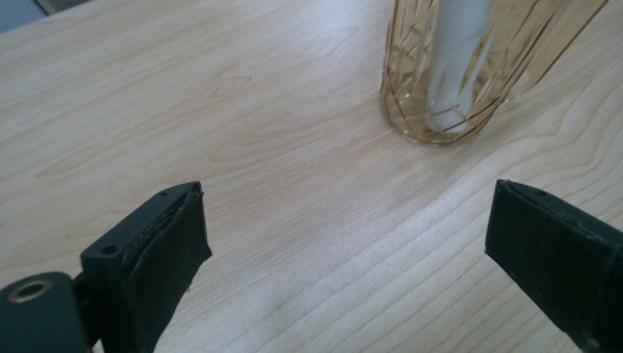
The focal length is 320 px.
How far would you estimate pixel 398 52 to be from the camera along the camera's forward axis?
16.5 centimetres

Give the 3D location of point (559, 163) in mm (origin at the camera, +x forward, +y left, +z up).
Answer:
(189, -148, 8)

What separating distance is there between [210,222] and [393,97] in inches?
5.16

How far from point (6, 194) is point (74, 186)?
1.70 inches

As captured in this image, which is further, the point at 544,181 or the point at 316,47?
the point at 316,47

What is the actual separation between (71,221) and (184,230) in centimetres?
15.8

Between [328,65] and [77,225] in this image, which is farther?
[328,65]

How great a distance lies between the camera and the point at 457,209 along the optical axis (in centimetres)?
18.0

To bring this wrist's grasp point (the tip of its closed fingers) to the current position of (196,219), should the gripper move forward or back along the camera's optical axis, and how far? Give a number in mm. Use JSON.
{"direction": "back", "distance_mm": 24}

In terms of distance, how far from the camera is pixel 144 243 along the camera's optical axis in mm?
66

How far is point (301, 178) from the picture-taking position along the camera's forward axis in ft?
0.65

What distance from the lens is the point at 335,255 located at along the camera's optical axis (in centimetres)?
17.2

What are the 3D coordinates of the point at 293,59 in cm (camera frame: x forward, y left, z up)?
(24.9, 1.5, 9.1)

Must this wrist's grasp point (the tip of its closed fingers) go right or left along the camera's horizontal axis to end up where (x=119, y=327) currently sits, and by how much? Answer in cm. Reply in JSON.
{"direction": "left", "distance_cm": 4.7}

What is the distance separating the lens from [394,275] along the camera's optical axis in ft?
0.54

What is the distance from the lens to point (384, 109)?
0.21 m

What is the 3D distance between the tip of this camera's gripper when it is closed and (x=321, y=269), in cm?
7.0

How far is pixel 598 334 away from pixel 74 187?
254 mm

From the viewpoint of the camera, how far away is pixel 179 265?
81 mm

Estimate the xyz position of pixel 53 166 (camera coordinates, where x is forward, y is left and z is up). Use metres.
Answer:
(0.212, 0.173, 0.007)

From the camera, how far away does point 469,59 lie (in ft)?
0.47

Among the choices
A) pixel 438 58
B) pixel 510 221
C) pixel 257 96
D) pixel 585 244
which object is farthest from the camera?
pixel 257 96

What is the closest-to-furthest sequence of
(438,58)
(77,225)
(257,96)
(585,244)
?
(585,244), (438,58), (77,225), (257,96)

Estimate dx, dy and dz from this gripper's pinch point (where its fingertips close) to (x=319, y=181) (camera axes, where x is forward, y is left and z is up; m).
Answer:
(0.082, 0.005, 0.004)

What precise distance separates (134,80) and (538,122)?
0.956 ft

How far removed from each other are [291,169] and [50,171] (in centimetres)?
16.2

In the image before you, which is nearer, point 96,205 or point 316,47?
point 96,205
